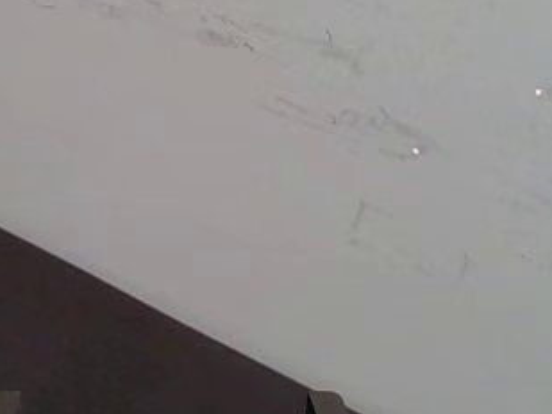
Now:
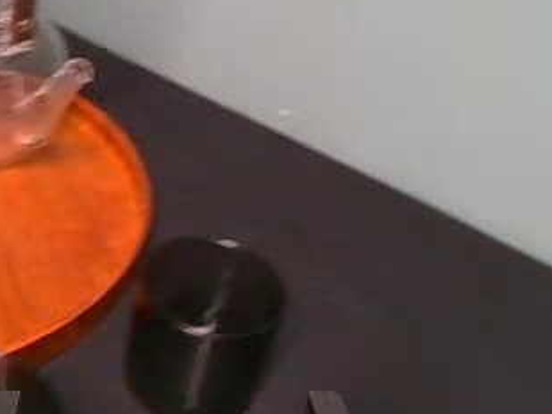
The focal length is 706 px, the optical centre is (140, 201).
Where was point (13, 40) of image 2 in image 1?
out of view
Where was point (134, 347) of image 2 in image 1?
out of view
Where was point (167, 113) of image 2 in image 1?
out of view
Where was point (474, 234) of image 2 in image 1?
[140, 309]
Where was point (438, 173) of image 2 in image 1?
[102, 240]
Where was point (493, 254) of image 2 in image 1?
[160, 332]
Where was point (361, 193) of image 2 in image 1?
[17, 265]
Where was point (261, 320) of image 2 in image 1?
out of view
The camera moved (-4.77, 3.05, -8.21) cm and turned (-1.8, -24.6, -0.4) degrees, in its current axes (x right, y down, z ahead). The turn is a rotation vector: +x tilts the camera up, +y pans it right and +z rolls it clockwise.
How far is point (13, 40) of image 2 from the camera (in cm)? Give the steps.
Match in image 1: out of view, so can't triangulate
Estimated depth ≈ 41.0 cm
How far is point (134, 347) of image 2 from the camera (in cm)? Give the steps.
Match in image 1: out of view, so can't triangulate
Estimated depth ≈ 31.5 cm
